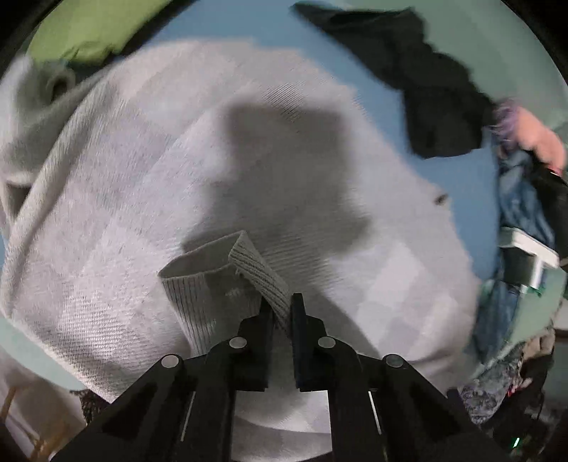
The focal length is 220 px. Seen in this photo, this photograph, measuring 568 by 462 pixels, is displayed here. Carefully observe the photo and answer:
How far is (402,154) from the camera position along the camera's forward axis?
0.597 feet

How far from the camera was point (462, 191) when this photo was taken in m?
0.22

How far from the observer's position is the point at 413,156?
0.19 meters

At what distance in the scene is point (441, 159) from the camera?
8.11 inches

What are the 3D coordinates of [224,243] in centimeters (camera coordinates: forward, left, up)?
(13.1, 3.6, 0.0)

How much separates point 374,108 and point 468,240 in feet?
0.70

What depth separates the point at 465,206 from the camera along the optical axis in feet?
0.72

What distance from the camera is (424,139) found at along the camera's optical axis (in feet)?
0.61

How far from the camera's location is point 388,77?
17.1cm

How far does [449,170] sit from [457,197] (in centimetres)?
3.6

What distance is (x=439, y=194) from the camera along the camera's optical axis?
199 mm

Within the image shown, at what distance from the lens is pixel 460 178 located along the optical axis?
218 mm

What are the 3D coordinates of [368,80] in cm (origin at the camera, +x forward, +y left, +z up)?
(17.3, -9.2, 17.5)

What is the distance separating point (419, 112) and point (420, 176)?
0.255ft

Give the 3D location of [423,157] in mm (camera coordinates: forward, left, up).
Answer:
(192, -155, 96)
